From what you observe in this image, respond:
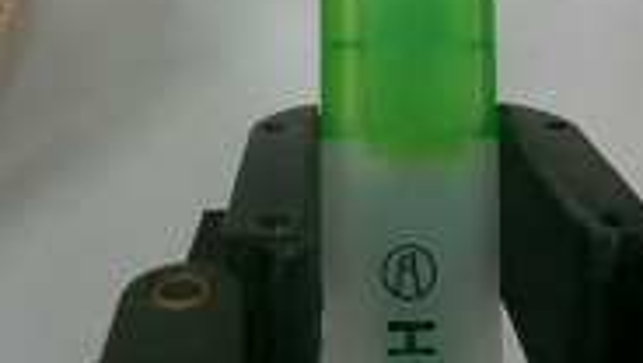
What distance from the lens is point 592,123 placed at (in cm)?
17.0

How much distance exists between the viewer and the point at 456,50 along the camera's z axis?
3.32 inches

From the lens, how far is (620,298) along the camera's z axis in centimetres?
7.2

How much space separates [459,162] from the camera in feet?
0.279

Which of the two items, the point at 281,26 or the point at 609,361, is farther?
the point at 281,26

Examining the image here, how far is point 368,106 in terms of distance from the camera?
8.3cm

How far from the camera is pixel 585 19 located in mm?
177

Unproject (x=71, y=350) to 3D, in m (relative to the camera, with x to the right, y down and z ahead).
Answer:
(-0.045, 0.031, 0.143)

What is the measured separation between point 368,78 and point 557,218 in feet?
0.082

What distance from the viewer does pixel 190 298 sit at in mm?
69

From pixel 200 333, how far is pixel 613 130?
13.3 cm

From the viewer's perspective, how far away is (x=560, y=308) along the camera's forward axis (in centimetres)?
7.8

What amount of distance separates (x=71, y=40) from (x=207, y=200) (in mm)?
45

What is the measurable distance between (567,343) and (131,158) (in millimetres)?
102

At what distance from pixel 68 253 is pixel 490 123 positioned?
9.3cm

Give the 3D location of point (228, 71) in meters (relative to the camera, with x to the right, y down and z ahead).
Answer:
(-0.020, -0.024, 0.161)

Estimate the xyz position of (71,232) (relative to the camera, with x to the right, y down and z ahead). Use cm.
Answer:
(-4.8, 0.9, 14.8)

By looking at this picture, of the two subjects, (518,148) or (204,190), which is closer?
(518,148)

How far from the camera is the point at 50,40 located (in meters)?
0.158

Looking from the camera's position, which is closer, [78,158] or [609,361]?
[609,361]
